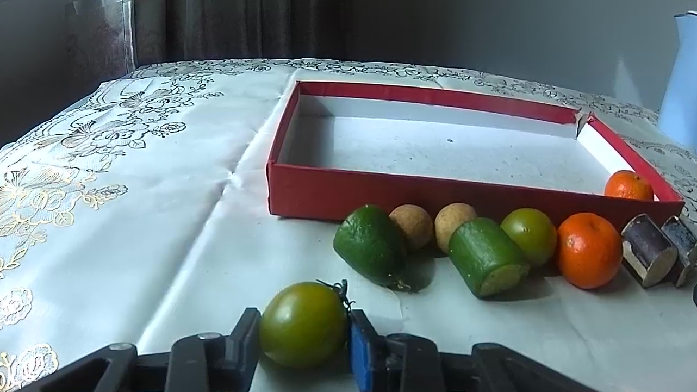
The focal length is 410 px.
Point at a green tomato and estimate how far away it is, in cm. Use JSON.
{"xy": [304, 324], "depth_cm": 13.9}
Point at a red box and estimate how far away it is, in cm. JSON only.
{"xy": [349, 145], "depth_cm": 32.1}
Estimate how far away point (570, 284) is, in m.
0.189
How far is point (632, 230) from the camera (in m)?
0.188
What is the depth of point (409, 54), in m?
1.196
